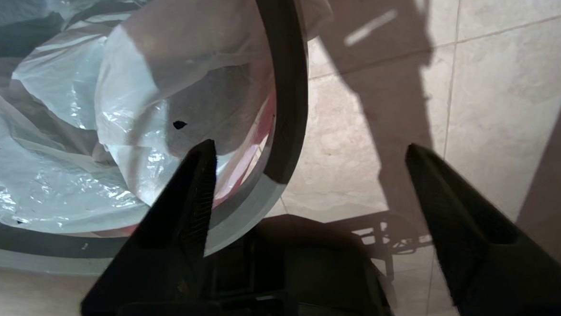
The distance from the camera to the spot at pixel 390,205 is 24.3 inches.
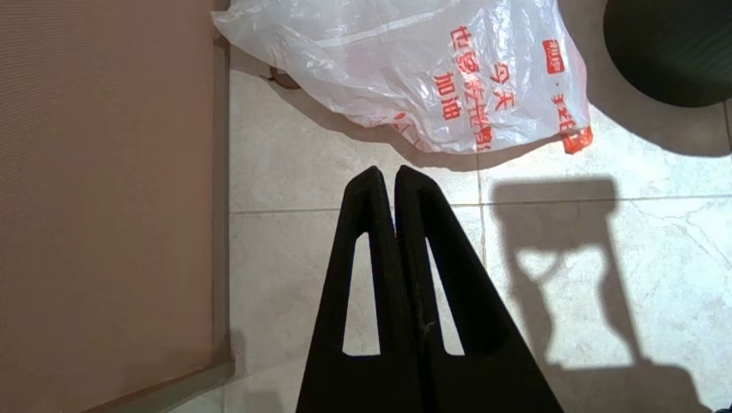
The distance from the camera to the spot at pixel 162,257 is 18.8 inches.
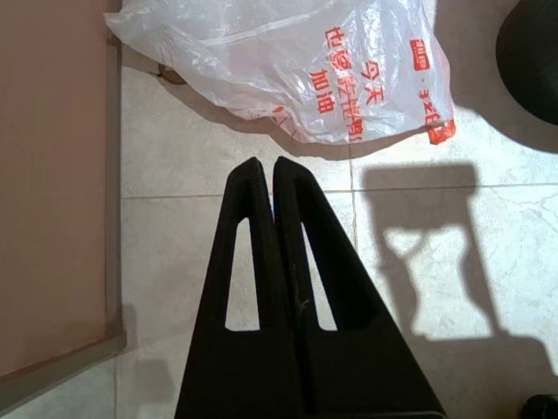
The distance from the camera to the spot at pixel 443,258 is 26.8 inches.
